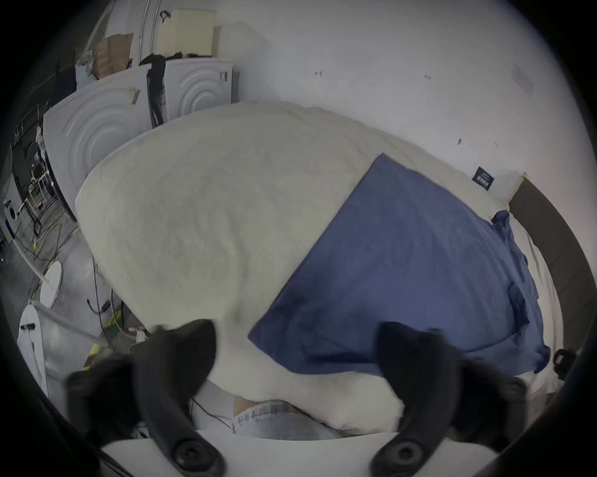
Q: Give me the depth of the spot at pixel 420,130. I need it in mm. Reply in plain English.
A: The z-distance from the camera to the spot at pixel 420,130 is 778 mm.
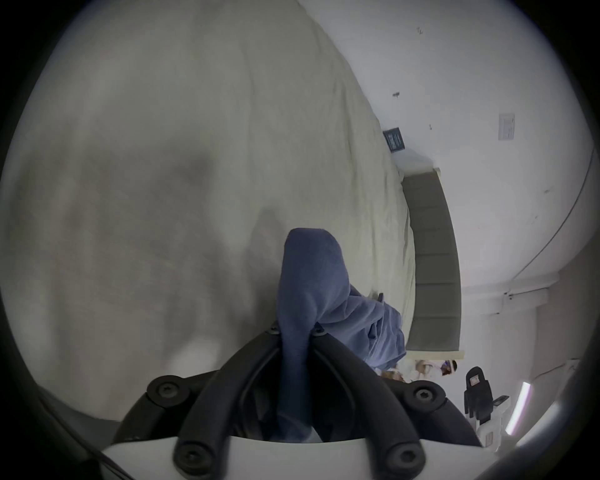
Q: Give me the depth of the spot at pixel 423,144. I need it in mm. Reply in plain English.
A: The z-distance from the camera to the spot at pixel 423,144 is 897 mm.
